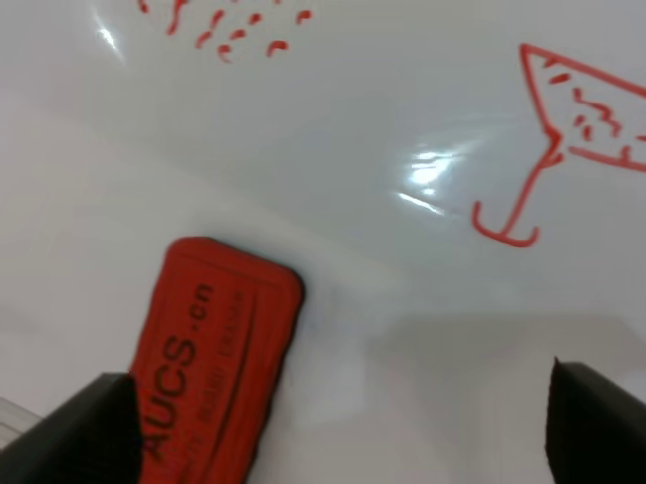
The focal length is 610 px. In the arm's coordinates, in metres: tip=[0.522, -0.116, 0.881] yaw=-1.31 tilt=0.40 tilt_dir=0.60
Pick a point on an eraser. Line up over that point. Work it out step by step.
Eraser: pixel (207, 368)
Where the gripper would land: (365, 305)
Error right in the picture ≈ -0.064 m
Error up in the picture ≈ -0.025 m
Picture right, in the arm's axes = (cos(yaw), sin(yaw)) = (cos(-1.31), sin(-1.31)) = (0.258, -0.966)
Picture up, in the arm's axes = (-sin(yaw), cos(yaw)) = (0.966, 0.258)
Move = error right × picture right + error up × picture up = -0.064 × (0.258, -0.966) + (-0.025) × (0.966, 0.258) = (-0.041, 0.055) m
Goal = tip + move = (0.522, -0.116) + (-0.041, 0.055) = (0.481, -0.061) m
Distance to move = √((-0.041)² + 0.055²) = 0.069 m
Lined up before moving (within 0.02 m)? 0.069 ≥ 0.02, so no
